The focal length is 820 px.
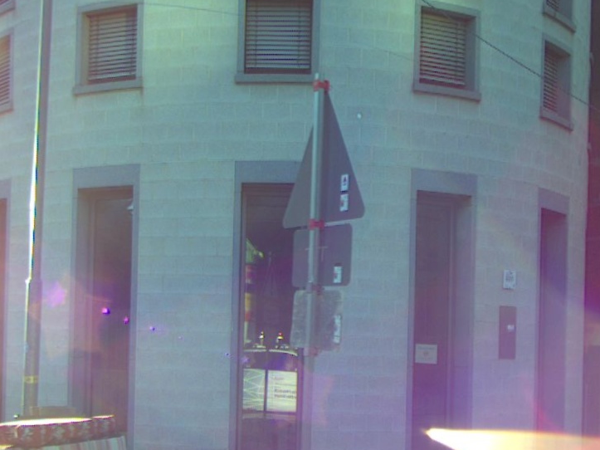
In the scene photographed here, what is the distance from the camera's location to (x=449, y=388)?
9.54 metres

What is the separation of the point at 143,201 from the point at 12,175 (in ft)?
6.35

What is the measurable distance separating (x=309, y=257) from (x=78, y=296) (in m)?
5.30

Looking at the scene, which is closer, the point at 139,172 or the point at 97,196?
the point at 139,172

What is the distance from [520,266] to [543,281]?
38.3 inches

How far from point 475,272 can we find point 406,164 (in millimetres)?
1464

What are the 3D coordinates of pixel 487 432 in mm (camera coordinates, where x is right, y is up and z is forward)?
(2147, -2308, 9550)

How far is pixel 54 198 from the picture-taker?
9.36 metres

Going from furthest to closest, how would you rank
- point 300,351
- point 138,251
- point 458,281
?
point 458,281, point 138,251, point 300,351

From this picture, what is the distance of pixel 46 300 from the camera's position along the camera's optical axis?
9.25 m

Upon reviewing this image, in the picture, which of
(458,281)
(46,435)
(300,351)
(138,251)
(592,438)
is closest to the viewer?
(46,435)

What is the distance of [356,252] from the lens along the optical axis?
29.7 ft

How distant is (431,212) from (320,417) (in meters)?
3.84

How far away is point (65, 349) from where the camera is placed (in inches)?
358

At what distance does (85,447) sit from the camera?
14.7ft

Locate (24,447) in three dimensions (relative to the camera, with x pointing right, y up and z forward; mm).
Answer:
(-1552, -1189, 4358)

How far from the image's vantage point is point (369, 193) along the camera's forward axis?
30.0 ft

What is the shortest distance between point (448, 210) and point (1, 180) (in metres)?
5.41

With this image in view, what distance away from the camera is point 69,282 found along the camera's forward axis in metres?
9.17

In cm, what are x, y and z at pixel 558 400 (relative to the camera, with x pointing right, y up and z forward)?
(328, -218, 1074)

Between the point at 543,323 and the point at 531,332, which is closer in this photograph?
the point at 531,332

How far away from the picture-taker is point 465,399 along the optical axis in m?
9.36
